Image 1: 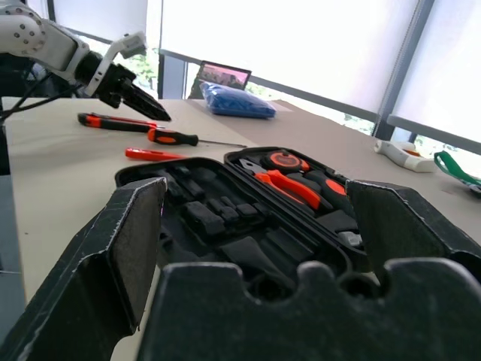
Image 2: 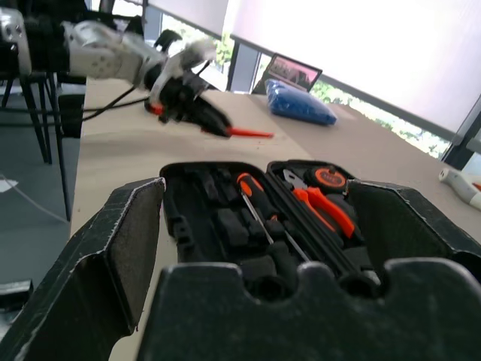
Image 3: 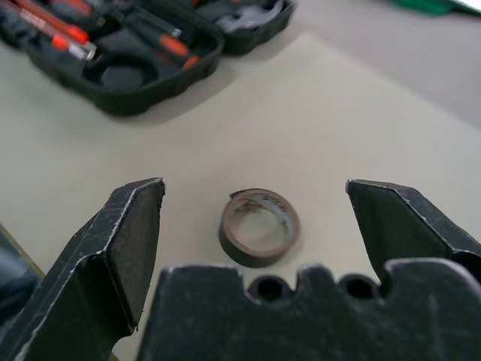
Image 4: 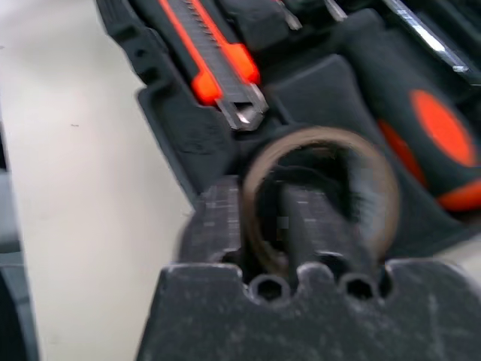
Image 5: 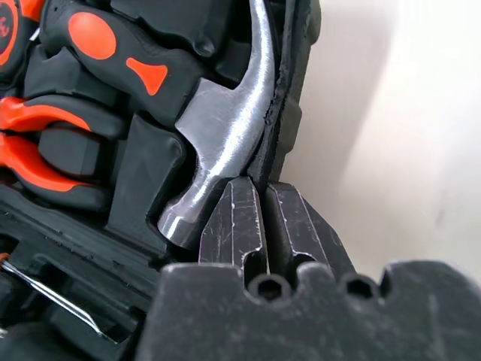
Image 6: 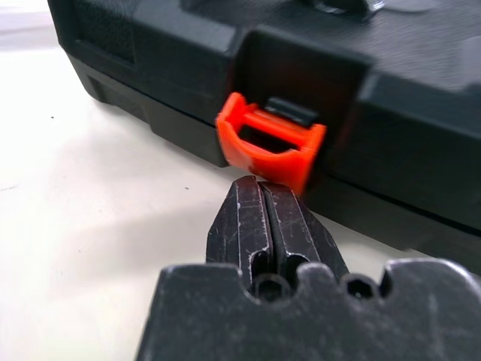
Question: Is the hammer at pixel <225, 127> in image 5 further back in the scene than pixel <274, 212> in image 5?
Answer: Yep.

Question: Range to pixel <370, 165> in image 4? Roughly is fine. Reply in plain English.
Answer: About 10 centimeters from the camera.

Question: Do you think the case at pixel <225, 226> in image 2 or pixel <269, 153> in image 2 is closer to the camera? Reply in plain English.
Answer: The case at pixel <225, 226> in image 2 is closest.

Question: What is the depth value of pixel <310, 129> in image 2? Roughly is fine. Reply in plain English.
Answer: 70 centimeters or so.

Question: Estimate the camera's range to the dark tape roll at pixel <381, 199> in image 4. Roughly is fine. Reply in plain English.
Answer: Approximately 10 centimeters.

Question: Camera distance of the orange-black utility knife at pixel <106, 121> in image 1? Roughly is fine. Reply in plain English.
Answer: The depth is 49 centimeters.

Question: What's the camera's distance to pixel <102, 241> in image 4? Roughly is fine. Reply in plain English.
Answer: I'd estimate 14 centimeters.

